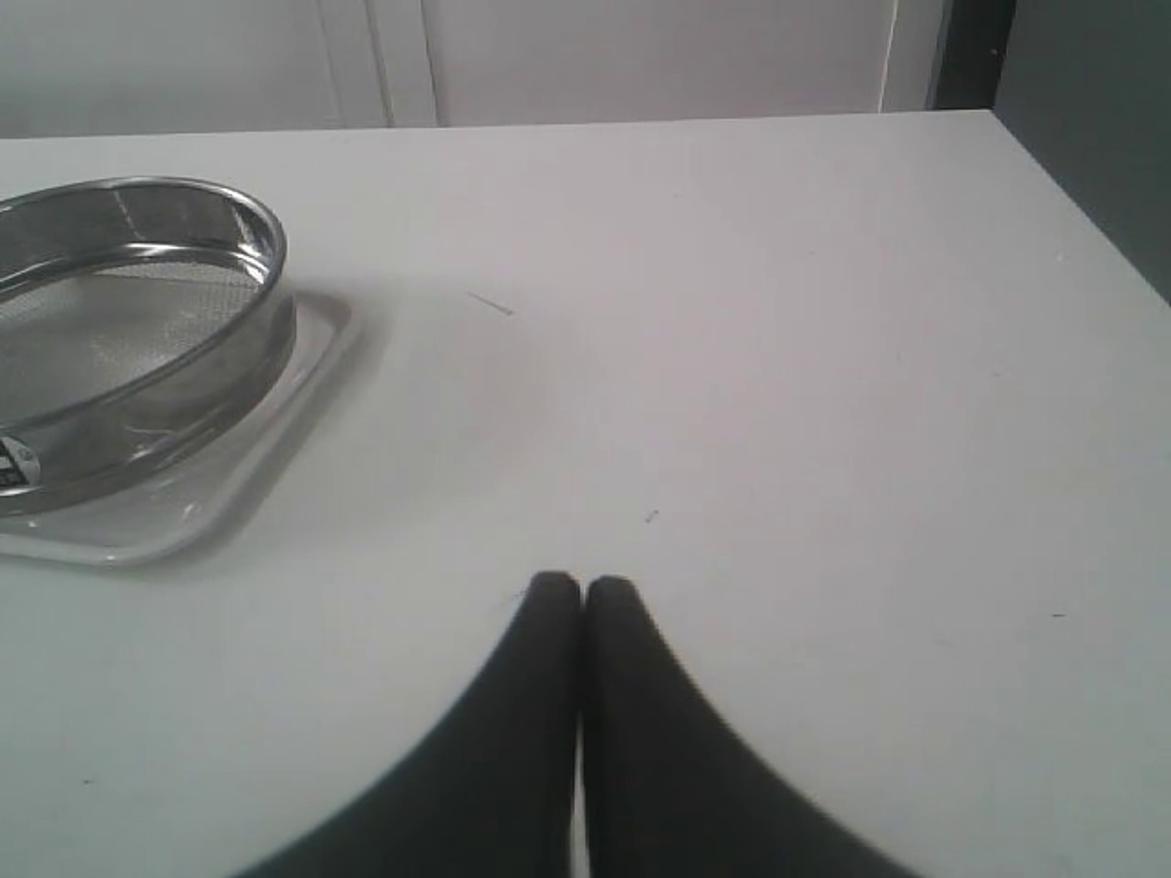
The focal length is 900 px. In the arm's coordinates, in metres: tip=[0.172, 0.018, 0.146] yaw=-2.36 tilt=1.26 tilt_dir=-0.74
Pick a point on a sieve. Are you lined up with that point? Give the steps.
Sieve: pixel (149, 321)
Spot straight below the gripper: below the picture
Gap right in the picture: about -0.239 m
Gap up in the picture: about 0.319 m
Picture right, in the arm's axes = (cos(yaw), sin(yaw)) = (cos(-2.36), sin(-2.36)) = (-0.710, -0.704)
Picture up, in the arm's axes = (-sin(yaw), cos(yaw)) = (0.704, -0.710)
Move = gap right * picture right + gap up * picture up = -0.239 * (-0.710, -0.704) + 0.319 * (0.704, -0.710) = (0.394, -0.058) m
Goal = tip + move = (0.172, 0.018) + (0.394, -0.058) = (0.566, -0.040) m
Distance to move = sqrt(0.394^2 + (-0.058)^2) = 0.398 m
Lined up (within 0.02 m)? 0.398 >= 0.02, so no
